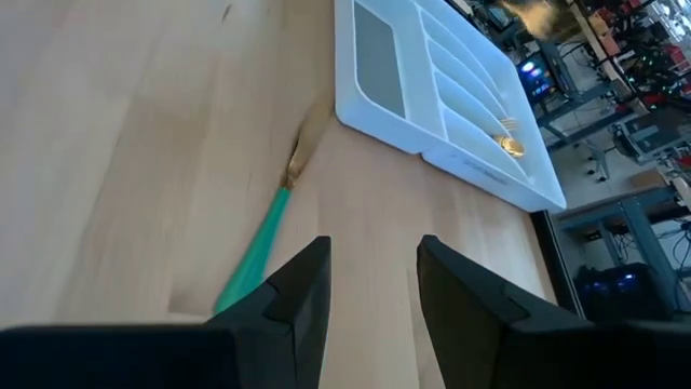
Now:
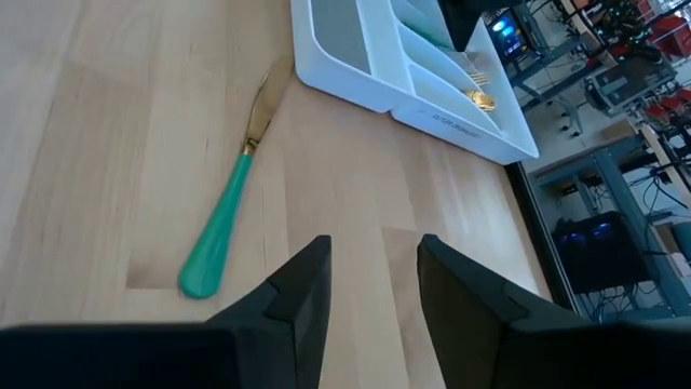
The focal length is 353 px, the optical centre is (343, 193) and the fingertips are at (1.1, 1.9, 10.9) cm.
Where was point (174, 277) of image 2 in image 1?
[211, 303]
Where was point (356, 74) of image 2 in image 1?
[391, 117]
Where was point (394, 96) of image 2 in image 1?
[427, 140]
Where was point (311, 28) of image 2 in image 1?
[354, 71]
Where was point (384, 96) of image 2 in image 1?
[417, 139]
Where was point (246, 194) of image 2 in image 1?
[282, 228]
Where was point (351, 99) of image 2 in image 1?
[385, 140]
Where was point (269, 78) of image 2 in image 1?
[310, 116]
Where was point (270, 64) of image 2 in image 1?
[312, 102]
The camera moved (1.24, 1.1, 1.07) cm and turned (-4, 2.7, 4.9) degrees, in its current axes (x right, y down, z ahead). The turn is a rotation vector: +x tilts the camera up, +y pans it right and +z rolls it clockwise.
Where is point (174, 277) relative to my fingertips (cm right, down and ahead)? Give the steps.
Same point in image 1: (211, 303)
Lens distortion: small
Without the rotation = (211, 303) rotated by (4, -2.7, -4.9) degrees = (204, 290)
Disparity in x = 204 - 174 = 30 px
Pixels from centre = 204 - 343 = -139 px
Depth = (focal length × move right - pixels from centre × move ahead) / disparity = (353 × 1.24 - (-139) × 1.07) / 30 = (437.72 - (-148.73)) / 30 = 586.45 / 30 = 19.5 cm
Right of the camera = (x - centre x) × depth / focal length = (174 - 343) × 19.5 / 353 = -9.3 cm
Down from the camera = (y - centre y) × depth / focal length = (277 - 193) × 19.5 / 353 = 4.6 cm
From the fingertips = (right, down, depth) - fingertips = (-9.3, 4.6, 19.5) - (1.1, 1.9, 10.9) = (-10.4, 2.7, 8.6) cm
Between the fingers? no
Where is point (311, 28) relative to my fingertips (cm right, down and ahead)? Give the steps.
Same point in image 1: (354, 71)
Lens distortion: small
Without the rotation = (354, 71) rotated by (4, -2.7, -4.9) degrees = (326, 43)
Disparity in x = 326 - 311 = 15 px
Pixels from centre = 326 - 343 = -17 px
Depth = (focal length × move right - pixels from centre × move ahead) / disparity = (353 × 1.24 - (-17) × 1.07) / 15 = (437.72 - (-18.19)) / 15 = 455.91 / 15 = 30.4 cm
Right of the camera = (x - centre x) × depth / focal length = (311 - 343) × 30.4 / 353 = -2.8 cm
Down from the camera = (y - centre y) × depth / focal length = (28 - 193) × 30.4 / 353 = -14.2 cm
From the fingertips = (right, down, depth) - fingertips = (-2.8, -14.2, 30.4) - (1.1, 1.9, 10.9) = (-3.9, -16.1, 19.5) cm
Between the fingers? no
